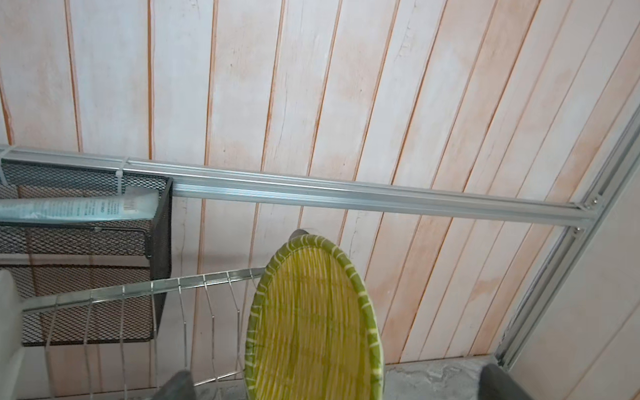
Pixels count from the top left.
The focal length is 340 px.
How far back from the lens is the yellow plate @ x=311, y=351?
27.8 cm.
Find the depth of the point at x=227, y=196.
44.2 cm.
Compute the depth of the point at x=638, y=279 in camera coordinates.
56.2 cm.
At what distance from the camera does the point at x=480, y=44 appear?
45.6 cm.
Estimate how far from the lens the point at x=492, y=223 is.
62.2 cm.
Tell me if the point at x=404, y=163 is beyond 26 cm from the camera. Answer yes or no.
Yes.
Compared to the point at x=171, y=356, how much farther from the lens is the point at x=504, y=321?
17.7 cm.
